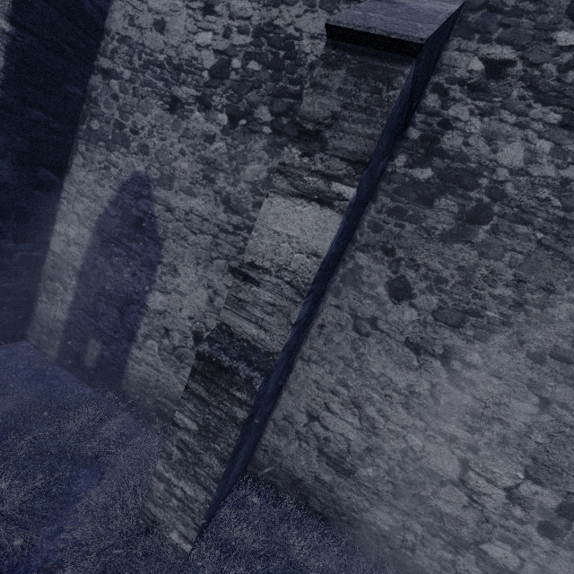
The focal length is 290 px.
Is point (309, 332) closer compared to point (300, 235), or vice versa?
point (300, 235)

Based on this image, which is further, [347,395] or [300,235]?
[347,395]

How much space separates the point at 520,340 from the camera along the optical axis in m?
2.72

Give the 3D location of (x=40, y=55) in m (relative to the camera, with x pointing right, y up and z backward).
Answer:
(-3.01, 2.83, -3.50)

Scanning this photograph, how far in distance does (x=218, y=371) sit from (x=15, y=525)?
2.34m

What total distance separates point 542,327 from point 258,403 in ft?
8.81

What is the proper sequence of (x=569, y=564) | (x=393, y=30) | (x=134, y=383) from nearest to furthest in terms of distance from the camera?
1. (x=393, y=30)
2. (x=569, y=564)
3. (x=134, y=383)

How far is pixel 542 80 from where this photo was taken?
2533 millimetres

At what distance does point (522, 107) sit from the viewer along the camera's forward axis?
8.50 ft

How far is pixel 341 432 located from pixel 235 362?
5.98ft

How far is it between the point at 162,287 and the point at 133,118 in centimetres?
231

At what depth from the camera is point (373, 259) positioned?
3.07 m

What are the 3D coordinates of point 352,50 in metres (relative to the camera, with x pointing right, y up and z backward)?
(0.45, 1.63, -1.98)

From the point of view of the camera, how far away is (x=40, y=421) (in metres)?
3.21

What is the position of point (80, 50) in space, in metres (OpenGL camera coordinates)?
(-2.75, 3.15, -3.82)

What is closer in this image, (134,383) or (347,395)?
(347,395)

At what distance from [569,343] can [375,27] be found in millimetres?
3059

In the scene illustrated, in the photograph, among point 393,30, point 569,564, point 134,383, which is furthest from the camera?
point 134,383

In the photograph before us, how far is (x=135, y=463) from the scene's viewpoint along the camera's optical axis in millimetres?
3186

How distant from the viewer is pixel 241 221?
3502 millimetres

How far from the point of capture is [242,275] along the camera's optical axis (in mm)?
2354

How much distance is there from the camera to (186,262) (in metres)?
3.79

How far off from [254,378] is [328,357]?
1.32 m
